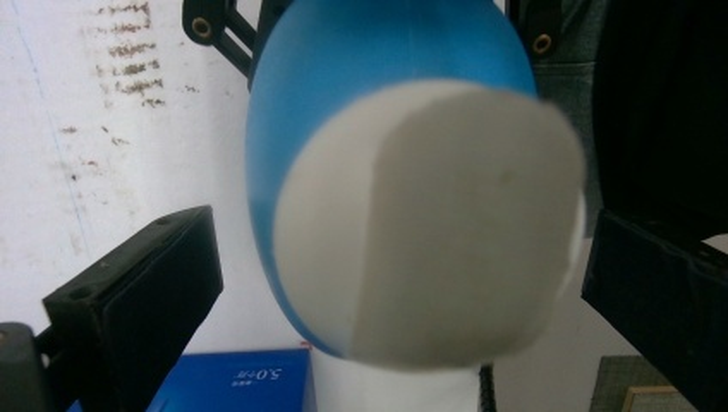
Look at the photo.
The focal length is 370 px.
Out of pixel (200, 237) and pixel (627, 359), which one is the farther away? pixel (627, 359)
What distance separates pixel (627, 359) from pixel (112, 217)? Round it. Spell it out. one hundred thirty-six centimetres
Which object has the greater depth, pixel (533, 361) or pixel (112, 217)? pixel (533, 361)
